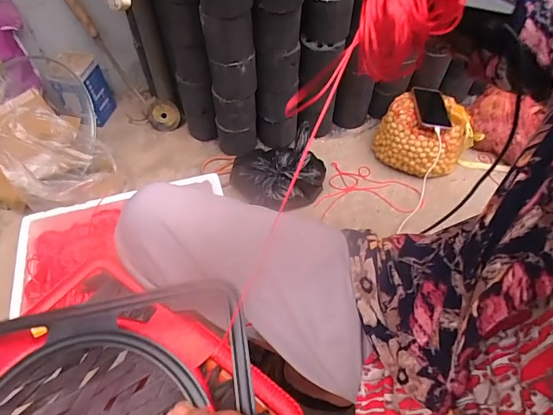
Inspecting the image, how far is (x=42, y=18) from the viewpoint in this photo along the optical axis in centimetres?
96.2

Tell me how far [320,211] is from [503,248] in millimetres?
706

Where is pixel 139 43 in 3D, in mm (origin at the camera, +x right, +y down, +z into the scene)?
(-368, -441, 994)

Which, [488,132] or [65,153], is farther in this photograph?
[488,132]

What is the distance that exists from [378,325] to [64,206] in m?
0.694

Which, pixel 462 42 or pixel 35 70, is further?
pixel 35 70

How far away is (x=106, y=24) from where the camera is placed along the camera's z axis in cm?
104.4

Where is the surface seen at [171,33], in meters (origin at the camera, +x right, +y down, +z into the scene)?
(-0.243, -0.403, 0.858)

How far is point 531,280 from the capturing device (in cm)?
20.8

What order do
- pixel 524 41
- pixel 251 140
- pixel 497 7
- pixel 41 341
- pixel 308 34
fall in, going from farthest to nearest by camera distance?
pixel 251 140 → pixel 308 34 → pixel 41 341 → pixel 524 41 → pixel 497 7

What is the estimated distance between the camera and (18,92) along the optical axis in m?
1.009

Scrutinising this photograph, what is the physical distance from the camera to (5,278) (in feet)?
2.803

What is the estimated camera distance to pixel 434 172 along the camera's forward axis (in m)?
0.953

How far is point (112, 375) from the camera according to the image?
1.413 ft

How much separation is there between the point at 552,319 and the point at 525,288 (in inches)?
0.72

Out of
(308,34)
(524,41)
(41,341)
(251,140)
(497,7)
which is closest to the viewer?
(497,7)

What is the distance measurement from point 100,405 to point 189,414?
0.156 meters

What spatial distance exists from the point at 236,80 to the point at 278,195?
0.911ft

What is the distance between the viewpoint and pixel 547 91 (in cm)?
40.6

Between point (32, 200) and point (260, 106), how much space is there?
55.2 cm

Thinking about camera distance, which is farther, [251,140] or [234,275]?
[251,140]

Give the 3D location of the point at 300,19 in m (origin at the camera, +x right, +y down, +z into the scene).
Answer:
(0.049, -0.385, 0.768)

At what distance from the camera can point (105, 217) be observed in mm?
776
